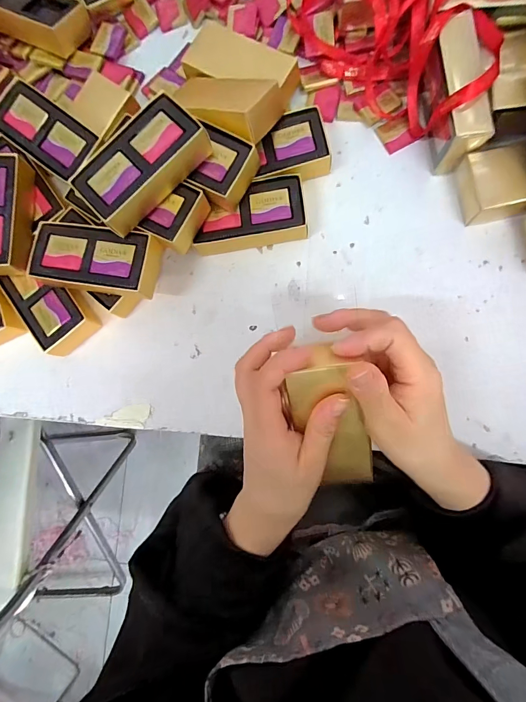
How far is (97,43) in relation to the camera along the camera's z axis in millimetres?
429

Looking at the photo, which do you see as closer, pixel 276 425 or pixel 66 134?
pixel 276 425

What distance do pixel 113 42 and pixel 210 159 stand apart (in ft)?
0.812

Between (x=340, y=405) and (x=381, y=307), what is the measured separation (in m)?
0.158

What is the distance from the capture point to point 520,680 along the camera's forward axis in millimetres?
189

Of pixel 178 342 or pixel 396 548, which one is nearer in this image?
pixel 396 548

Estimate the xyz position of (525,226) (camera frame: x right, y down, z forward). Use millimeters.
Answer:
(242, -115, 335)

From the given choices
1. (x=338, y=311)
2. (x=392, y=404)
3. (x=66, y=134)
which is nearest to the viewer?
(x=392, y=404)

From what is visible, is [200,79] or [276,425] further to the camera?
[200,79]

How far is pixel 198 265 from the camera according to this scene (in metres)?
0.384

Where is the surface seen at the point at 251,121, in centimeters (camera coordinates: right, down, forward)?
(-1.1, -20.7, 32.8)

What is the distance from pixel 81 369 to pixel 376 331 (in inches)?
12.32

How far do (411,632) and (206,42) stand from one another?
550 millimetres

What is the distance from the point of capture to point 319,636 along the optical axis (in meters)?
0.247

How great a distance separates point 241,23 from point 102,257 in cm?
31.7

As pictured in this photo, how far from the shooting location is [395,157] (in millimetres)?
373

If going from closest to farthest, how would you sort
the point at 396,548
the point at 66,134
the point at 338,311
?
the point at 338,311 → the point at 396,548 → the point at 66,134

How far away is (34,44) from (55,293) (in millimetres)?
311

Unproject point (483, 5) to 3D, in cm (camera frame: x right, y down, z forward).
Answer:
(20.2, -31.7, 33.3)

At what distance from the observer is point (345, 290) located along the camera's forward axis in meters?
0.362

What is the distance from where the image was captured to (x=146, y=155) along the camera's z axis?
304mm

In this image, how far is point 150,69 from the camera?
430 millimetres

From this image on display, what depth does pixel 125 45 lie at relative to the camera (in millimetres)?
430
